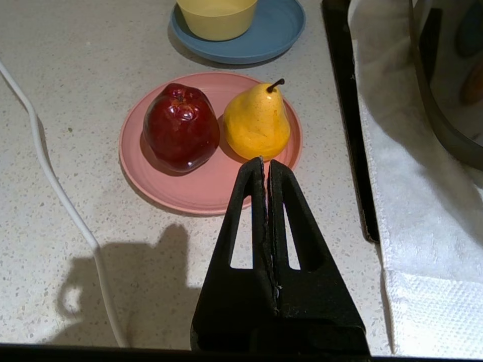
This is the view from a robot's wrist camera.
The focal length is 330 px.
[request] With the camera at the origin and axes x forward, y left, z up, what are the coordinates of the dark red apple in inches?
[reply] 11.1, 1.6, 1.8
